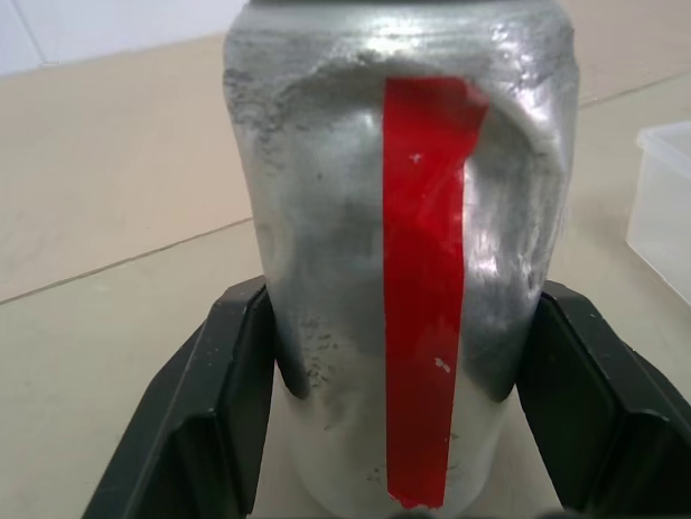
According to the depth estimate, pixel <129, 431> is 60 millimetres from the camera.
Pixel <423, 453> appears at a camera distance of 78 millimetres.
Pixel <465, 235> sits 61 millimetres from the camera.
